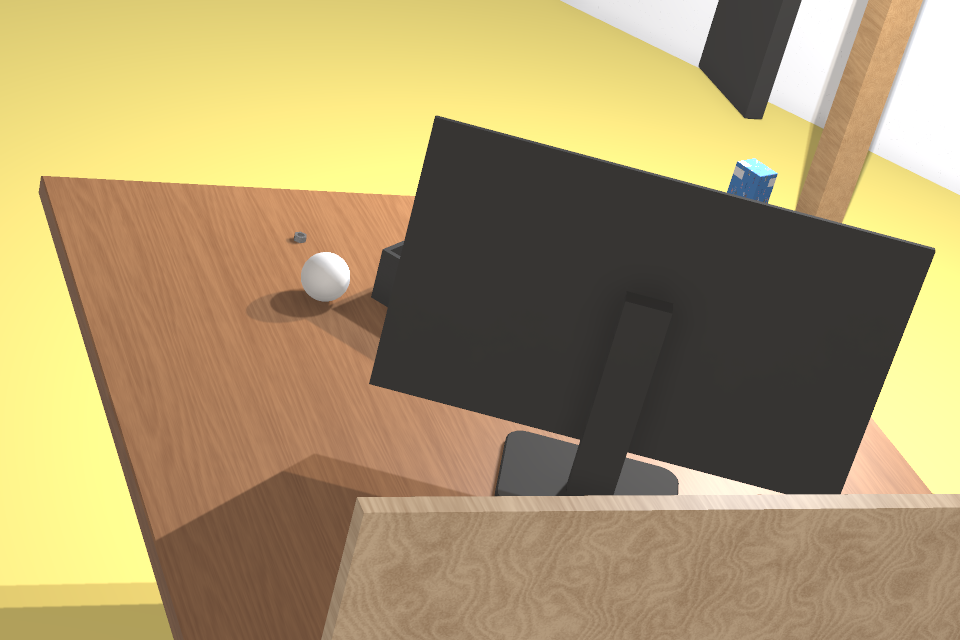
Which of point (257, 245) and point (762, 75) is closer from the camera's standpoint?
point (257, 245)

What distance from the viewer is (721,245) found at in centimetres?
233.2

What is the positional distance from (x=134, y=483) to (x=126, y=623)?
82.3 cm

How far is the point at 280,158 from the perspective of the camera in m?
4.520

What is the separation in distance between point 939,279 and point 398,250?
231.3cm

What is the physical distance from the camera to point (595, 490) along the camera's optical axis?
2474 millimetres

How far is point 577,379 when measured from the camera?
243.5 centimetres

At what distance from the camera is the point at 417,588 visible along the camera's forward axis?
5.438ft

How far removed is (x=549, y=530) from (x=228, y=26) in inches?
140.67

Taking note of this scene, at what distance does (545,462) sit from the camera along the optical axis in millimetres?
2528

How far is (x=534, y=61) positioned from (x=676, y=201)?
10.058 feet

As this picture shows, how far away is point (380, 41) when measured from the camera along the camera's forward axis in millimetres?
5208

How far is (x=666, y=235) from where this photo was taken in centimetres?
233.4

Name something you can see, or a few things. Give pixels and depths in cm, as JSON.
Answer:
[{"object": "ball", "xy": [325, 276], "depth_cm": 271.4}]

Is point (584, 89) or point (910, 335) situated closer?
point (910, 335)

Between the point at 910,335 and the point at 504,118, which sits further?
the point at 504,118

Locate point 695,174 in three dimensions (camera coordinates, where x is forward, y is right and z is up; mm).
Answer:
(4962, 513, 347)

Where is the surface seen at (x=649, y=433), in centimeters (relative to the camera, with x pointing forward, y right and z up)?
(245.9, 20.0, -13.4)
